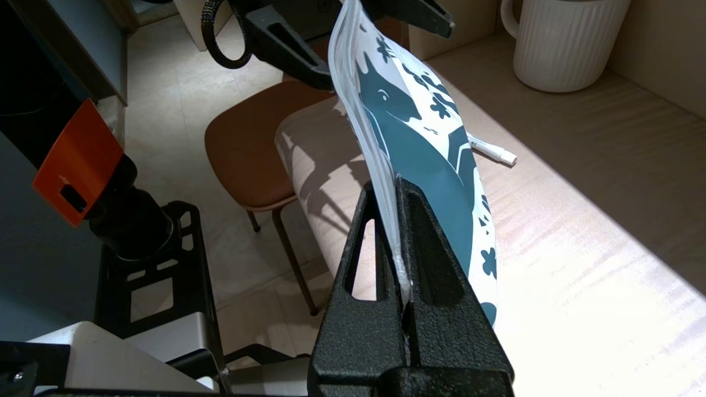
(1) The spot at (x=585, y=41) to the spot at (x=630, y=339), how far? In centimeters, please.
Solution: Close to 26.5 cm.
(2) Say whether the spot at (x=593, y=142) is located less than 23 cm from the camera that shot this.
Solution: nope
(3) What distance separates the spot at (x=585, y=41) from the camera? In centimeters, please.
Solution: Around 34.0 cm.
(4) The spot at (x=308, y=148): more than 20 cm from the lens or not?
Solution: yep
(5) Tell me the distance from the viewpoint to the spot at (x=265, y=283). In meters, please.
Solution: Around 1.225 m.
